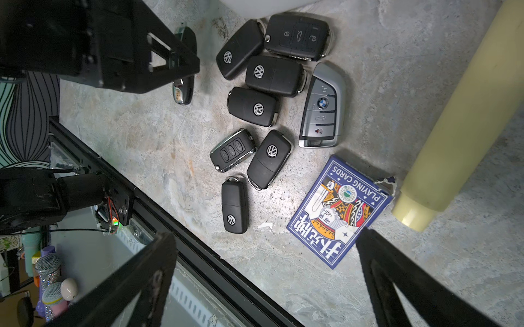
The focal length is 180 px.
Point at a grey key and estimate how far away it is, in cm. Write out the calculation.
Pixel: (313, 131)
Endpoints: (303, 130), (334, 131)
Apparent span = √((334 - 303)² + (131 - 130)²) = 31 px
True span ≈ 3.0 cm
Depth = focal length × true span / apparent span = 180 × 3.0 / 31 = 17.4 cm
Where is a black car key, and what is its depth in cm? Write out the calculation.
Pixel: (275, 149)
Endpoints: (253, 186), (283, 135)
Apparent span = √((283 - 253)² + (186 - 135)²) = 59 px
True span ≈ 6.6 cm
Depth = focal length × true span / apparent span = 180 × 6.6 / 59 = 20.1 cm
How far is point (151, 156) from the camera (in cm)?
31.4
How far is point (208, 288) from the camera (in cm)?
27.4
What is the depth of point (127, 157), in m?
0.343
